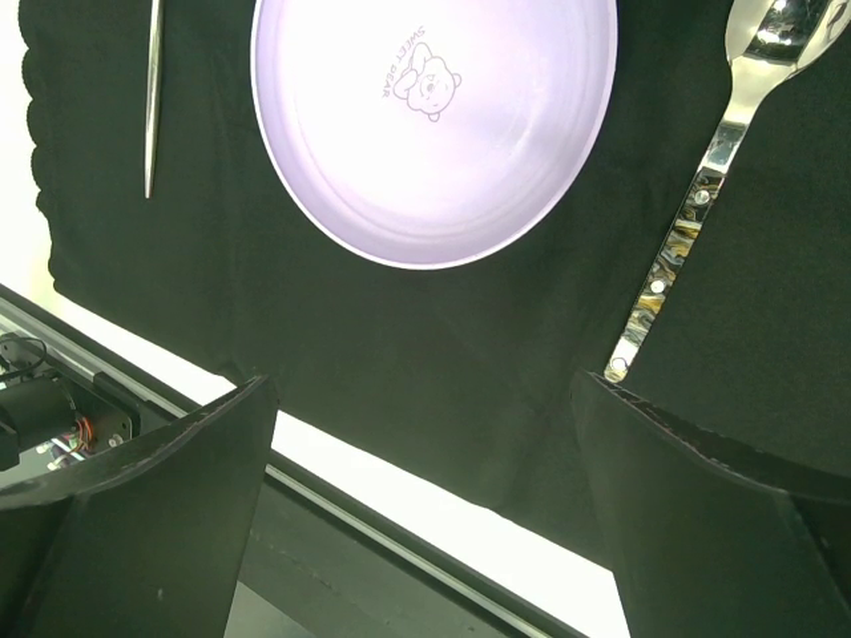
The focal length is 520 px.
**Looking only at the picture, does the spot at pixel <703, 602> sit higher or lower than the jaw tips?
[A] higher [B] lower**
B

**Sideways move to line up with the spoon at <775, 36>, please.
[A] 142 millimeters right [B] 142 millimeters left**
A

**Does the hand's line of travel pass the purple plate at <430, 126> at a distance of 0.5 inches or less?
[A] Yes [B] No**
B

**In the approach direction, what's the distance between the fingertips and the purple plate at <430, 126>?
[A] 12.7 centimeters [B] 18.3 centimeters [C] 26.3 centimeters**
B

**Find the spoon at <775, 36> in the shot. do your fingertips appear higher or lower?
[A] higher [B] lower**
B

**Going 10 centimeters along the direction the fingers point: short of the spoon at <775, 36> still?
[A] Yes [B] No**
A

